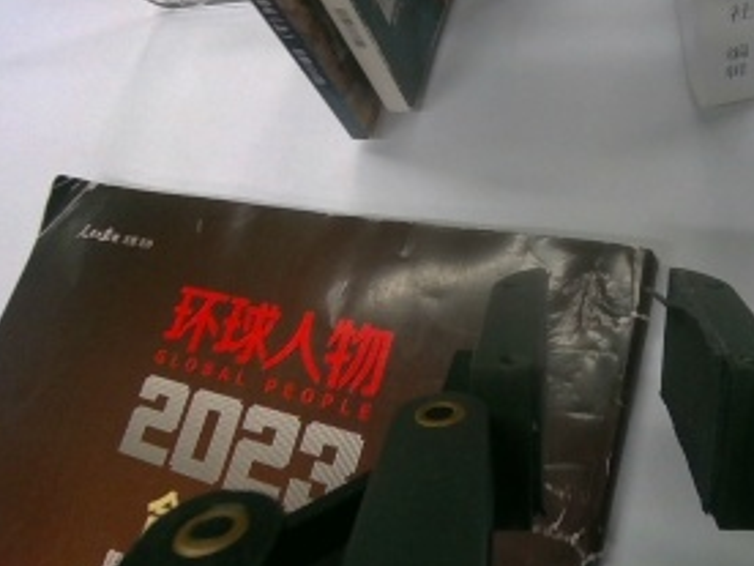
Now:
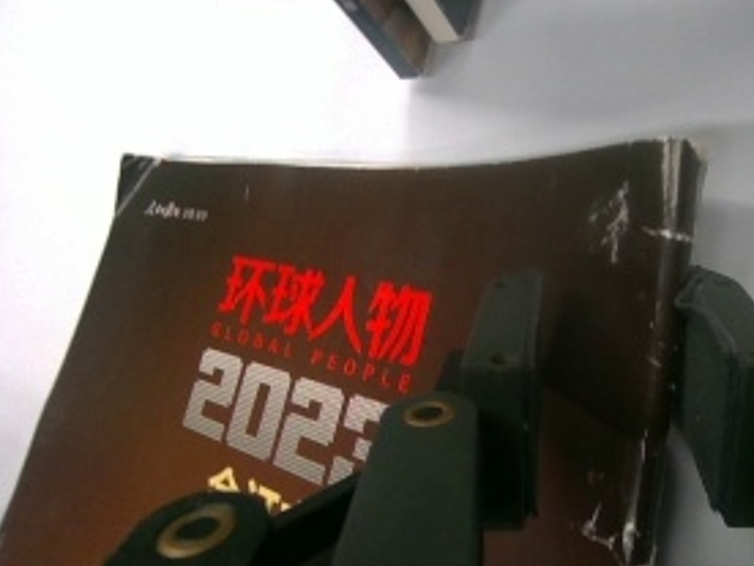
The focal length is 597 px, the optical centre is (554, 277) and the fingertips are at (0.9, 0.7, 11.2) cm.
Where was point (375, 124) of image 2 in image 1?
[324, 177]
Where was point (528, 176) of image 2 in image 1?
[490, 237]
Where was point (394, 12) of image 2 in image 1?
[355, 84]
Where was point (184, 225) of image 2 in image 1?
[124, 251]
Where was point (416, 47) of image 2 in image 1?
[369, 114]
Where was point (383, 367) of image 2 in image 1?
[343, 397]
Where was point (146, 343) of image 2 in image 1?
[76, 370]
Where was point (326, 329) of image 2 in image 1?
[282, 360]
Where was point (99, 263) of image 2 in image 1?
[18, 283]
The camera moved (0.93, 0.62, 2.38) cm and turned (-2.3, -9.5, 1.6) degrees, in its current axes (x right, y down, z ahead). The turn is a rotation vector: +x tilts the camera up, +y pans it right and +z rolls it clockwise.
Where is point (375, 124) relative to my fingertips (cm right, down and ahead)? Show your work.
In image 1: (324, 177)
Lens distortion: small
Corrected for the turn = (324, 177) rotated by (2.3, 9.5, -1.6) degrees = (428, 162)
Parallax in x = 428 − 375 = 53 px
Pixels from centre = 428 − 554 = -126 px
Depth = (focal length × move right − pixels from centre × move ahead) / parallax = (597 × 0.93 − (-126) × 2.38) / 53 = (555.21 − (-299.88)) / 53 = 855.09 / 53 = 16.1 cm
Right of the camera = (x − centre x) × depth / focal length = (375 − 554) × 16.1 / 597 = -4.8 cm
Down from the camera = (y − centre y) × depth / focal length = (124 − 277) × 16.1 / 597 = -4.1 cm
From the fingertips = (right, down, depth) − fingertips = (-4.8, -4.1, 16.1) − (0.9, 0.7, 11.2) = (-5.7, -4.8, 4.9) cm
Between the fingers? no
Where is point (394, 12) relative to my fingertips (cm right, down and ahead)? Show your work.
In image 1: (355, 84)
Lens distortion: small
Corrected for the turn = (355, 84) rotated by (2.3, 9.5, -1.6) degrees = (453, 70)
Parallax in x = 453 − 394 = 59 px
Pixels from centre = 453 − 554 = -101 px
Depth = (focal length × move right − pixels from centre × move ahead) / parallax = (597 × 0.93 − (-101) × 2.38) / 59 = (555.21 − (-240.38)) / 59 = 795.59 / 59 = 13.5 cm
Right of the camera = (x − centre x) × depth / focal length = (394 − 554) × 13.5 / 597 = -3.6 cm
Down from the camera = (y − centre y) × depth / focal length = (12 − 277) × 13.5 / 597 = -6.0 cm
From the fingertips = (right, down, depth) − fingertips = (-3.6, -6.0, 13.5) − (0.9, 0.7, 11.2) = (-4.5, -6.7, 2.3) cm
Between the fingers? no
